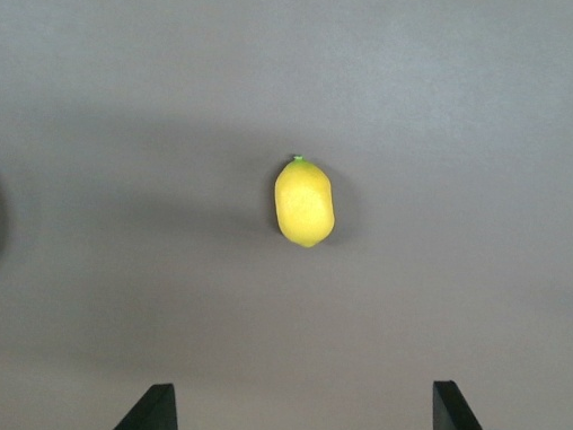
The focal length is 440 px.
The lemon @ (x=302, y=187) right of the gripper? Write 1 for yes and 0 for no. 0
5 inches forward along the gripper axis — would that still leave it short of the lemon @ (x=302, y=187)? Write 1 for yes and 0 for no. 1
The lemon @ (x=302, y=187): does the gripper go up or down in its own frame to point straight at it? up
